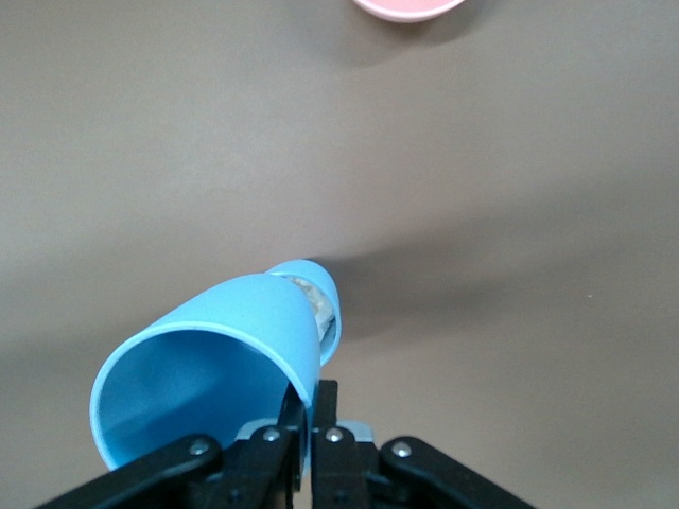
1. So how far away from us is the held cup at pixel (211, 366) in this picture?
Approximately 8.3 in.
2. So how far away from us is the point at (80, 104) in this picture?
Approximately 14.5 in.
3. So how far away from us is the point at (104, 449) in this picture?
Approximately 5.4 in.
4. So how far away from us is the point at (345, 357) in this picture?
Approximately 16.0 in.
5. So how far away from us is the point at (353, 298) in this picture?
Approximately 15.6 in.
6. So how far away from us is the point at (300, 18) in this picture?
Approximately 13.7 in.
